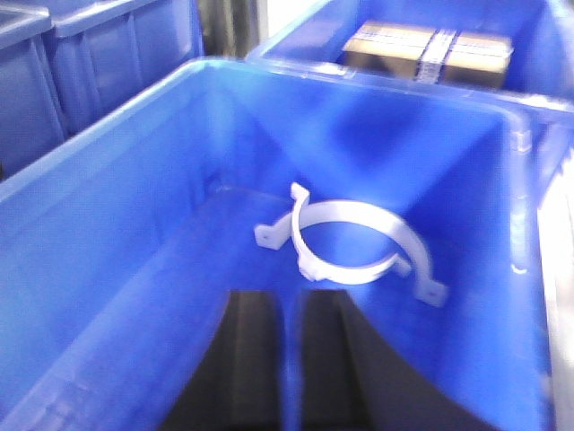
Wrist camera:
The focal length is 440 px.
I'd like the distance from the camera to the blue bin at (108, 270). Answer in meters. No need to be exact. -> The camera is 0.39 meters from the blue bin at (108, 270).
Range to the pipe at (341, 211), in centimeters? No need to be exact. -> About 49 centimeters.
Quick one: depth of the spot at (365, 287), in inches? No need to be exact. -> Close to 17 inches.
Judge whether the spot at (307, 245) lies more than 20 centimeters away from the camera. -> Yep
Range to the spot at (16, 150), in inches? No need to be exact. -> About 21 inches.
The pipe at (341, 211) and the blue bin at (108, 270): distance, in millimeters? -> About 243 millimeters, straight-line.
